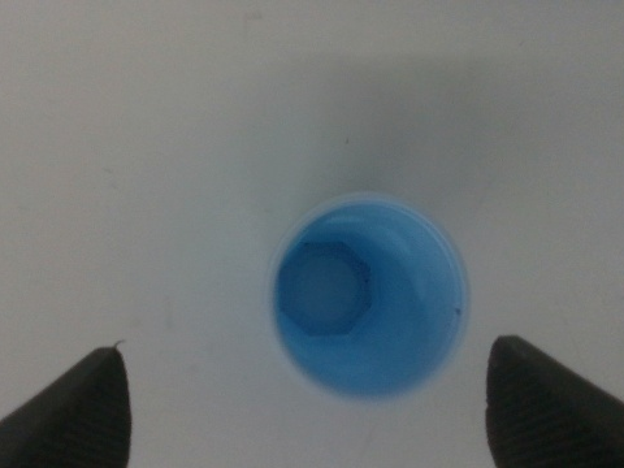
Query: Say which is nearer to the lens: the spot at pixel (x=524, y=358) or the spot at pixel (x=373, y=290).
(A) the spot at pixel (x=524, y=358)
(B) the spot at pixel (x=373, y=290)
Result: A
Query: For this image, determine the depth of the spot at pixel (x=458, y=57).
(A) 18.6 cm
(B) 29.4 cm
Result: B
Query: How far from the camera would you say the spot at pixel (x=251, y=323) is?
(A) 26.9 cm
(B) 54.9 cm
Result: A
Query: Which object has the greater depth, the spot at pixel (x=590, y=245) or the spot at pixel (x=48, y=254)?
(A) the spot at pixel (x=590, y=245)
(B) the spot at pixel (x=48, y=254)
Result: A
